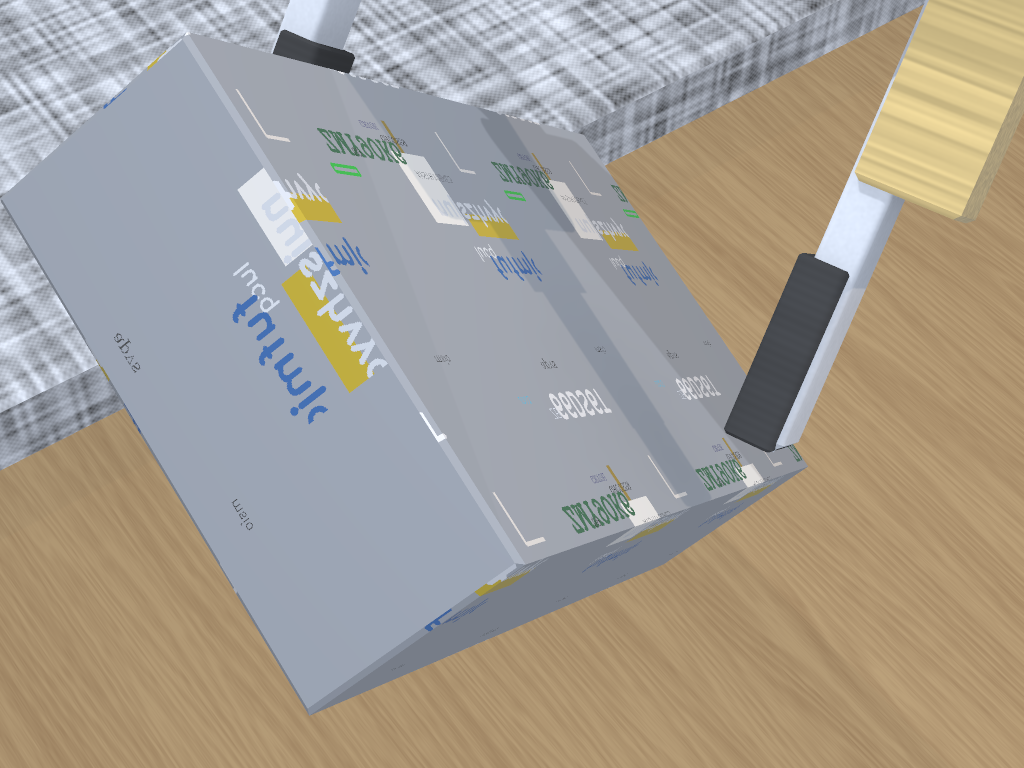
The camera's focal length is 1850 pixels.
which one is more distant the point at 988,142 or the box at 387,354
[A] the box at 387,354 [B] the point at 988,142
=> B
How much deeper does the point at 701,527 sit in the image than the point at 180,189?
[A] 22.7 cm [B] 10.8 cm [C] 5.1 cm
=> B
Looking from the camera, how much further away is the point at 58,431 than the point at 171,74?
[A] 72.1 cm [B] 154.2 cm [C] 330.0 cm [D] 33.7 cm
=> D
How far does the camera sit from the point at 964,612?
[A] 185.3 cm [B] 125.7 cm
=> B
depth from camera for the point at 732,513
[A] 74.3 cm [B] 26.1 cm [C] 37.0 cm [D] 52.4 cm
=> C
